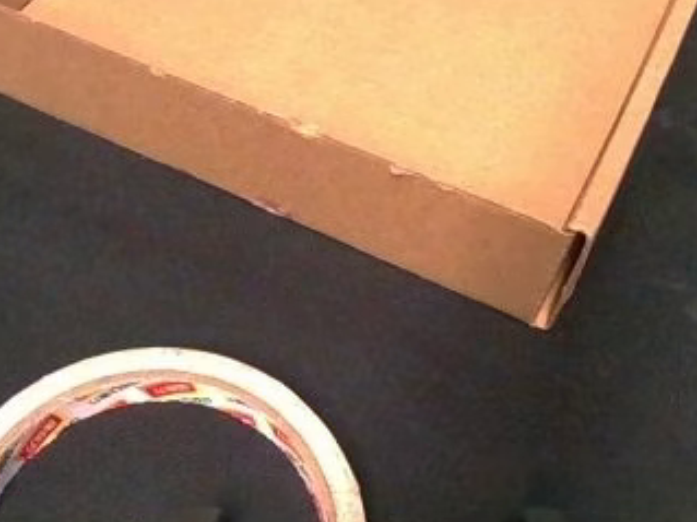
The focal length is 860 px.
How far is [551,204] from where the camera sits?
9.50 inches

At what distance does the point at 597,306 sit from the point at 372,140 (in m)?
0.080

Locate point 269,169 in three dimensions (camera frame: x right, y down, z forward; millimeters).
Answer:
(-20, -23, 220)

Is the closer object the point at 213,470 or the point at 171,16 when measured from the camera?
the point at 213,470

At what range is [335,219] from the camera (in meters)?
0.223

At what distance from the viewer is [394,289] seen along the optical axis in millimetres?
222

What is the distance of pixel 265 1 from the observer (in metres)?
0.287

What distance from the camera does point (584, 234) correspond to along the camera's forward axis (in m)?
0.188

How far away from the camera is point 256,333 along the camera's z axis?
0.213m

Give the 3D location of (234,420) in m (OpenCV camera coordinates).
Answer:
(-0.026, 0.037, 0.199)

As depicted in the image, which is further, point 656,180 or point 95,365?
point 656,180

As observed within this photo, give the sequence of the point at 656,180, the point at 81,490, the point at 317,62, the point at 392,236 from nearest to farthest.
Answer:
the point at 81,490
the point at 392,236
the point at 656,180
the point at 317,62

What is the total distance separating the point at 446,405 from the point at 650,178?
0.318 feet

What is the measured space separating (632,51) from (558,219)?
7.8 cm

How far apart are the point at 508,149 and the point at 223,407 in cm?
11.3

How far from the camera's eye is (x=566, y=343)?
0.215m

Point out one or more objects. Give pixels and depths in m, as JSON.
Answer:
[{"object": "white tape", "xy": [164, 378], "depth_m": 0.198}]

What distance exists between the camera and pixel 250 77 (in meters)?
0.266
